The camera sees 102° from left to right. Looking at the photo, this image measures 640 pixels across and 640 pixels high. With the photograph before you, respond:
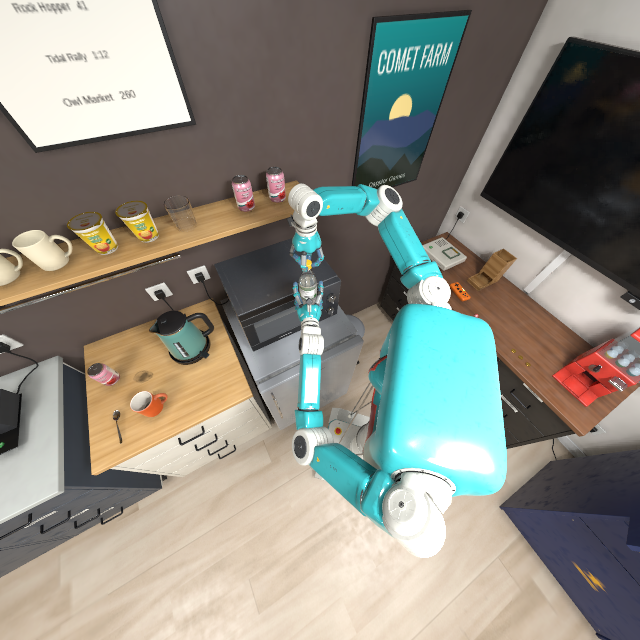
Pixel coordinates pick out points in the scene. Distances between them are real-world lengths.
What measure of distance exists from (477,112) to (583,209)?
71.0 centimetres

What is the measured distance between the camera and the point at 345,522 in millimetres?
1546

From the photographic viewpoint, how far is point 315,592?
1.380 meters

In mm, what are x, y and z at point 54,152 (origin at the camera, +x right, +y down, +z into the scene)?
(-732, -462, 711)

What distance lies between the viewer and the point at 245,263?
1167mm

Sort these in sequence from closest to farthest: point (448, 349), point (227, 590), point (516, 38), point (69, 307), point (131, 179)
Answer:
1. point (448, 349)
2. point (131, 179)
3. point (69, 307)
4. point (516, 38)
5. point (227, 590)

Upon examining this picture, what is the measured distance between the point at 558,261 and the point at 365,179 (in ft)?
3.740

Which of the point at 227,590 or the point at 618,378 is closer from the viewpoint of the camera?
the point at 618,378

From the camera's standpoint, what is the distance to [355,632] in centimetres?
130.3

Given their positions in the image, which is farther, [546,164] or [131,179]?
[546,164]

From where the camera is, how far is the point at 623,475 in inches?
45.93

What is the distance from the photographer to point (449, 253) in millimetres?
1750

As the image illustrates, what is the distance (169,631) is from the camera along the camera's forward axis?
50.90 inches

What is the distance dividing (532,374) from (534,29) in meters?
1.590

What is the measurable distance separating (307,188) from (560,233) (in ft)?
4.616

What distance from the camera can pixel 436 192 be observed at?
5.461 ft

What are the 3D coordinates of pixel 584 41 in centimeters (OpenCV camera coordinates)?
(101.9, -107.3, 99.4)

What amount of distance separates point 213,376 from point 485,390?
1.019m

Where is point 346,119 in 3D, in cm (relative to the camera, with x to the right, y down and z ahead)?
(10.6, -80.5, 103.6)

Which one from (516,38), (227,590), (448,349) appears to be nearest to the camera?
(448,349)

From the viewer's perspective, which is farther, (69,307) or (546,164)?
(546,164)

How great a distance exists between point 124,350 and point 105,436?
379 mm

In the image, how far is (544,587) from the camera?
1408 millimetres
